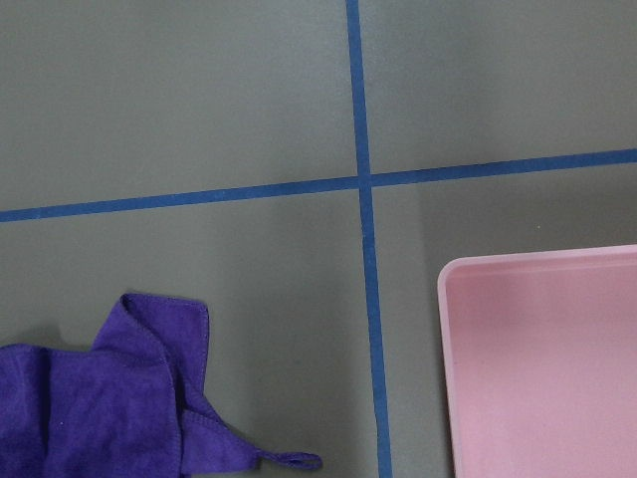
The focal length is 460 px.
Q: Depth check: which is nearer the camera, the point at 99,243 or the point at 586,413?
A: The point at 586,413.
Q: what depth is the point at 387,415 at
(Unit: centimeters) A rough figure will do.
A: Close to 35 centimeters.
Q: What distance separates the point at 387,415 from the point at 257,457? (Unit: centimeters) A rough figure will do.
A: They're about 11 centimeters apart.
Q: What is the distance between the camera and the point at 257,457? (Unit: centimeters) A rough figure will do.
A: It's about 36 centimeters away.
Q: Estimate how far from the lens the point at 280,198 is. (Unit: centimeters) A rough figure will do.
A: Roughly 38 centimeters from the viewpoint.
Q: Tell me the distance between the camera and the point at 185,423. (Unit: centimeters) A rough figure will do.
A: 36 centimeters, roughly.
